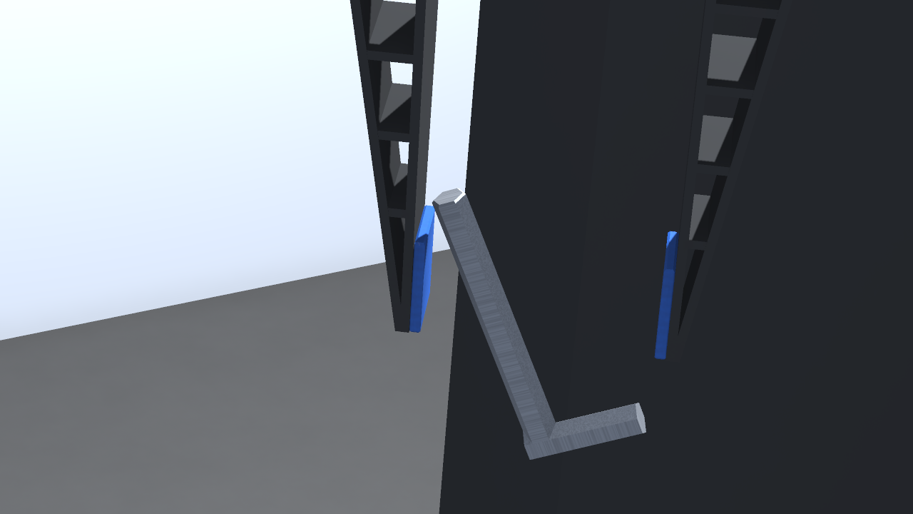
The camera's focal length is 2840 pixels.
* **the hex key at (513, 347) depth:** 0.6 m.
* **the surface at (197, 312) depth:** 2.9 m.
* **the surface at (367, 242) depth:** 3.0 m.
